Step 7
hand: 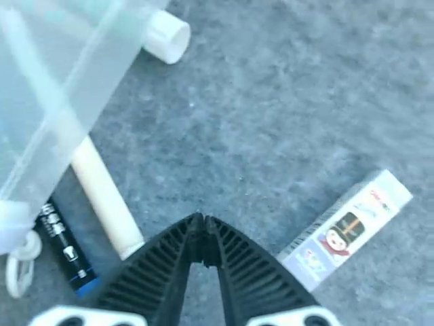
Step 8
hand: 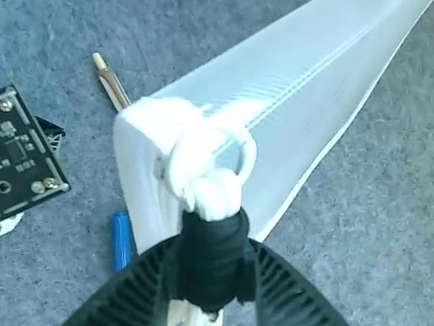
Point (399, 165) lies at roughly 31.0cm from the camera.
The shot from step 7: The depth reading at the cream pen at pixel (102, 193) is 13.0cm.
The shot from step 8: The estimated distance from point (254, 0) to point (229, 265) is 24.5cm.
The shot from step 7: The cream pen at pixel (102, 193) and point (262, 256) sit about 7.3cm from each other.
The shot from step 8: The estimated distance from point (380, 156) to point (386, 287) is 9.8cm.
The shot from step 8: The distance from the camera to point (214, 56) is 29.7cm.
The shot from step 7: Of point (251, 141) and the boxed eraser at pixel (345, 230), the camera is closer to the boxed eraser at pixel (345, 230).
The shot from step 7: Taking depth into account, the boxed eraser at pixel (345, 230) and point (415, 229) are 4.0cm apart.
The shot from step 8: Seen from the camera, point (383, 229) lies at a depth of 30.5cm.
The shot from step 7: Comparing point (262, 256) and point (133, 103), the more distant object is point (133, 103).
